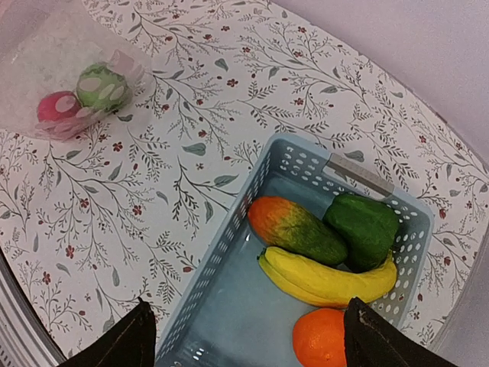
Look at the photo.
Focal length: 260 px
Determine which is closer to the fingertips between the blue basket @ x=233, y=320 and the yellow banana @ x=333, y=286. the yellow banana
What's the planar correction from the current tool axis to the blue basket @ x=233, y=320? left: 15 mm, then down: 180 mm
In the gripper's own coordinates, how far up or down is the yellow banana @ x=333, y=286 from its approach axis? down: 103 mm
